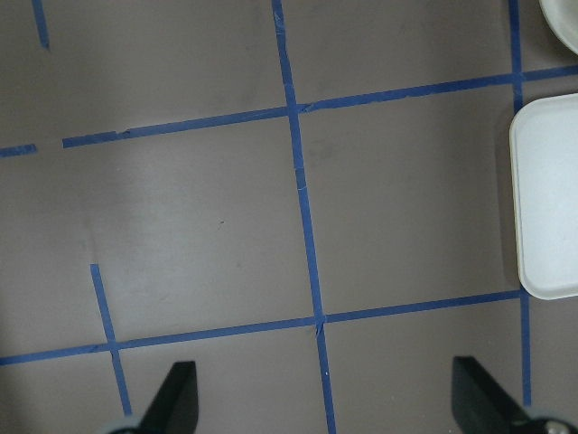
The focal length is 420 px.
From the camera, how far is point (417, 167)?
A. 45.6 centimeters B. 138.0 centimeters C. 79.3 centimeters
A. 45.6 centimeters
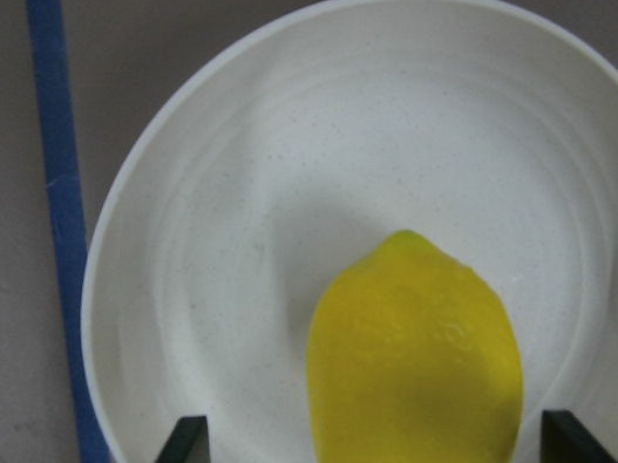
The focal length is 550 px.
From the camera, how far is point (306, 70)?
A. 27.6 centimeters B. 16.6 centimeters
B. 16.6 centimeters
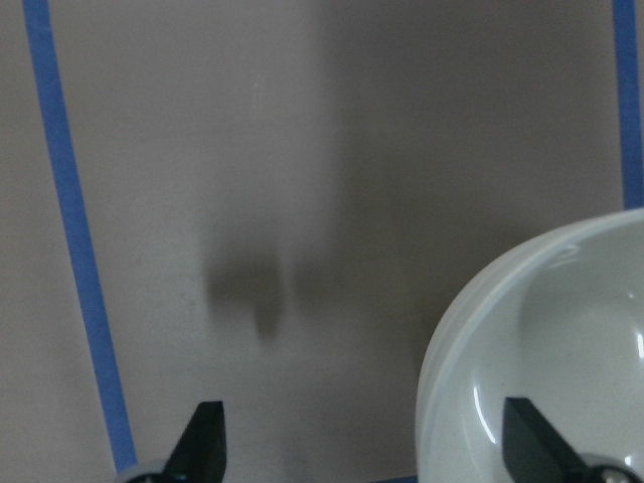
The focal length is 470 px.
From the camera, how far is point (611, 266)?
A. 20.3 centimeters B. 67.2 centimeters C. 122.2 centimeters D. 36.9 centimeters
A. 20.3 centimeters
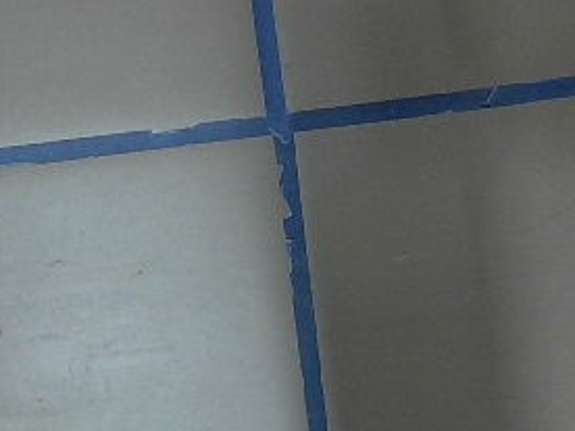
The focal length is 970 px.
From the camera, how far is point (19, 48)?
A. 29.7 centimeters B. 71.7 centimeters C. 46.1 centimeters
C. 46.1 centimeters
